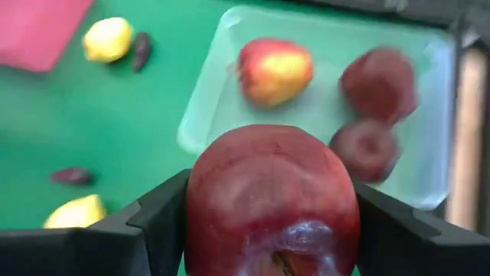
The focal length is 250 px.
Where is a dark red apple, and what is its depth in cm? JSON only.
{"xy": [363, 142], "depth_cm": 23.0}
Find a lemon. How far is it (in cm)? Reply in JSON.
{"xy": [108, 35], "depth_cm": 34.2}
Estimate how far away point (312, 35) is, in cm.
30.7
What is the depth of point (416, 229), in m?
0.06
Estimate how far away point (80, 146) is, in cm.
33.7
